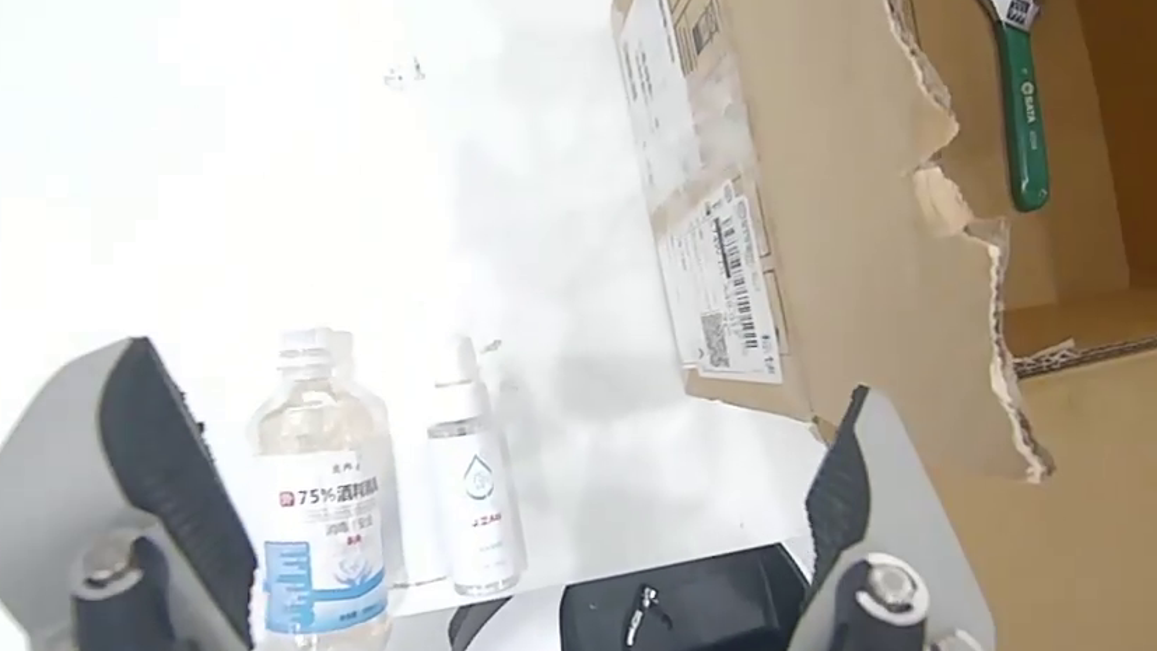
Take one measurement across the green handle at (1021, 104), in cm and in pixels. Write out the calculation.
True span ≈ 11.0 cm
Edges: (1014, 28), (1033, 210)
Span in pixels = √((1033 - 1014)² + (210 - 28)²) = 183 px
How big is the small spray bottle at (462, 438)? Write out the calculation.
True span ≈ 14.6 cm
Edges: (443, 343), (495, 597)
Span in pixels = √((495 - 443)² + (597 - 343)²) = 259 px
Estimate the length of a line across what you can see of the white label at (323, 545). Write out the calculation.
True span ≈ 8.9 cm
Edges: (319, 453), (328, 632)
Span in pixels = √((328 - 319)² + (632 - 453)²) = 179 px
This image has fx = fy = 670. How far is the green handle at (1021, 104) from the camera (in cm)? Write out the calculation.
Distance = focal length × true span / span in pixels = 670 × 11.0 / 183 = 40.3 cm
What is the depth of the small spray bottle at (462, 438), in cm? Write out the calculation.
Distance = focal length × true span / span in pixels = 670 × 14.6 / 259 = 37.8 cm
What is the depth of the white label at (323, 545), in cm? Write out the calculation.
Distance = focal length × true span / span in pixels = 670 × 8.9 / 179 = 33.3 cm
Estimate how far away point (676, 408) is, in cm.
40.1
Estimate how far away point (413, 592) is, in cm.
39.7
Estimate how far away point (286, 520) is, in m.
0.331
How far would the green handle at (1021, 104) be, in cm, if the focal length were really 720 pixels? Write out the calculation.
Distance = focal length × true span / span in pixels = 720 × 11.0 / 183 = 43.3 cm
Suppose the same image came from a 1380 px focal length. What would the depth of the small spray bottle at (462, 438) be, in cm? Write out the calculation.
Distance = focal length × true span / span in pixels = 1380 × 14.6 / 259 = 77.8 cm
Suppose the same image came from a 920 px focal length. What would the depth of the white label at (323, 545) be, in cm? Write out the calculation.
Distance = focal length × true span / span in pixels = 920 × 8.9 / 179 = 45.7 cm
